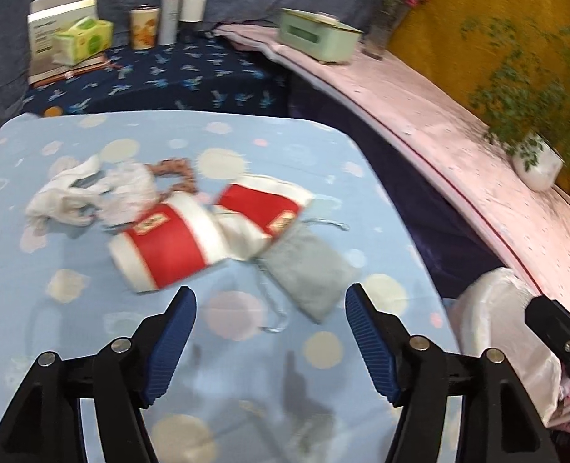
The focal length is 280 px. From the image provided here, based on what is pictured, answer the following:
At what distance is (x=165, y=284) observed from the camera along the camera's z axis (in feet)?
0.695

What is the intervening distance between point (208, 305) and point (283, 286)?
68 mm

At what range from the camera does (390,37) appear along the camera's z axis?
95.5 cm

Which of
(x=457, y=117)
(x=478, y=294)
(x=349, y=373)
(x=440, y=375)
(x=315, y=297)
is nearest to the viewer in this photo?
(x=440, y=375)

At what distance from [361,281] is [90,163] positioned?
0.314m

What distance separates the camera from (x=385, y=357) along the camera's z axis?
0.246 feet

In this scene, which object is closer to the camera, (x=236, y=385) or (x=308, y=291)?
(x=236, y=385)

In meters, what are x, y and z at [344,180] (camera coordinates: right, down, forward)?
(0.083, -0.069, 0.376)

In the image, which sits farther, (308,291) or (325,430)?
(308,291)

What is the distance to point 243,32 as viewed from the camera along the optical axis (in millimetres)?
699

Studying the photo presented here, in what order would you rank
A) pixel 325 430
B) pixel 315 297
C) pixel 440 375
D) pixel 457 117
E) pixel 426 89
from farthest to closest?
1. pixel 426 89
2. pixel 457 117
3. pixel 315 297
4. pixel 325 430
5. pixel 440 375

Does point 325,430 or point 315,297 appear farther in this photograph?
point 315,297

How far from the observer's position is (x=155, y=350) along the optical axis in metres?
0.071

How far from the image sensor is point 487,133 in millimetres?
556

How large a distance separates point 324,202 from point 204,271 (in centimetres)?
16.8

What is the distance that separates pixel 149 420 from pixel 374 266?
259 millimetres

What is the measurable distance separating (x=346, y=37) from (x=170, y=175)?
1.886 feet

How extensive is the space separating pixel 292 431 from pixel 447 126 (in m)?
0.713

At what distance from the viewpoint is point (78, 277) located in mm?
196

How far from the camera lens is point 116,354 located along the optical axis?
64 millimetres

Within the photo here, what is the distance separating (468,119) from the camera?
29.21 inches

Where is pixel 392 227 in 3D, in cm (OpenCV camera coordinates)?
(13.8, -0.3, 34.0)

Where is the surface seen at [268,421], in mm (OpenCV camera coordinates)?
(-10, 142, 173)
